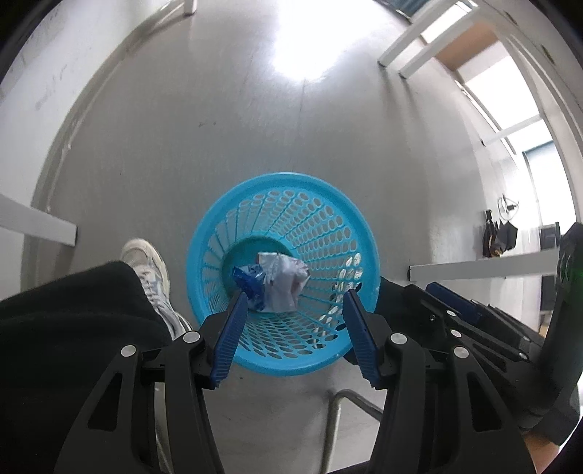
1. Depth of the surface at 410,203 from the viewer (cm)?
Roughly 72.5 centimetres.
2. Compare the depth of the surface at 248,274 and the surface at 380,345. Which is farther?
The surface at 248,274.
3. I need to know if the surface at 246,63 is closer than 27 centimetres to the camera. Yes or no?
No.
